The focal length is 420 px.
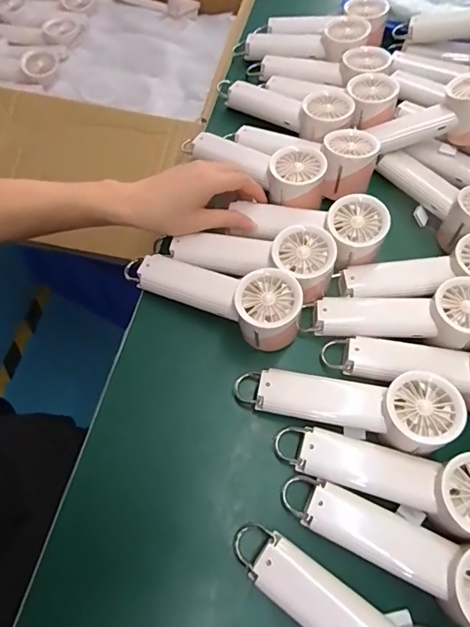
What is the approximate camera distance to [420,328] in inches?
16.44

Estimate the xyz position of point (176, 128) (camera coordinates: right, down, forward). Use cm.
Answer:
(-8.1, -25.7, 58.7)

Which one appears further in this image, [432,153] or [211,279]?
[432,153]

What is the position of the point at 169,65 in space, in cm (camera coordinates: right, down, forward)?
(-12.2, -45.7, 78.0)

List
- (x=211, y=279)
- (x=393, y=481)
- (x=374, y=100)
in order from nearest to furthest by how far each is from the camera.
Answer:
(x=393, y=481)
(x=211, y=279)
(x=374, y=100)

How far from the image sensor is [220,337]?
17.68 inches

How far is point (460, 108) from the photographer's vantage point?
48.4 cm

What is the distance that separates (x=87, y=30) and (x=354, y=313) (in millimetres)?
773

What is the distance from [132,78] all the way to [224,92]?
256 millimetres

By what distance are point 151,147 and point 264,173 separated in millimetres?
203

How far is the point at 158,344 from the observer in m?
0.460

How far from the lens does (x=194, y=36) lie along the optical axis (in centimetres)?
81.7

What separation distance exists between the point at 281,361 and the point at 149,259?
0.175 metres

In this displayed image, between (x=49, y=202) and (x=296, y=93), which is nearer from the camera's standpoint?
(x=49, y=202)

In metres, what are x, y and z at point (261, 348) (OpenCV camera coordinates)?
(0.027, 0.035, 0.425)

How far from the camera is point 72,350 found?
1.100 m

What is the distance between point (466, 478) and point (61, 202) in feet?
1.384

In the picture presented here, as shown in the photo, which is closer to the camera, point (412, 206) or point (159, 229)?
point (159, 229)

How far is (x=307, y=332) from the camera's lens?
1.458ft

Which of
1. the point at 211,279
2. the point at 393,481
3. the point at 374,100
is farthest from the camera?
the point at 374,100

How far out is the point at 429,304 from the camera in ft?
1.395

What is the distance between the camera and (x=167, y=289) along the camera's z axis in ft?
1.430

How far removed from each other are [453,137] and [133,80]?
0.544 metres
